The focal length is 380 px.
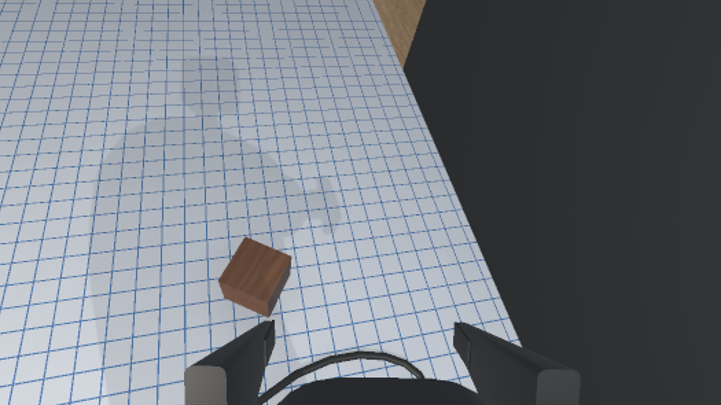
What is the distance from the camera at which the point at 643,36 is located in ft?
1.714

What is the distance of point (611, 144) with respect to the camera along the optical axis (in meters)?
0.579

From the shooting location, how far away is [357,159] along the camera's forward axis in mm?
426

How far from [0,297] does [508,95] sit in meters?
0.816

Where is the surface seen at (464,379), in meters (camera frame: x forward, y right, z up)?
(0.321, 0.086, -0.149)

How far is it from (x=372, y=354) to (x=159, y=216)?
23.2 cm

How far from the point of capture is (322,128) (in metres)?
0.442

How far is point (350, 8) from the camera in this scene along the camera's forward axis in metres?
0.583

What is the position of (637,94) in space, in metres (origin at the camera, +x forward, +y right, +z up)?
(0.536, 0.370, 0.146)

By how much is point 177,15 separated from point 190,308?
0.411 m

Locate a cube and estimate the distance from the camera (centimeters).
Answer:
(256, 276), 28.9 centimeters

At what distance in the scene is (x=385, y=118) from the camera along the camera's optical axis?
1.539 feet

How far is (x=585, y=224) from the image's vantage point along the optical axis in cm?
63.5

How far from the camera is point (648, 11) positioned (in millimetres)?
513
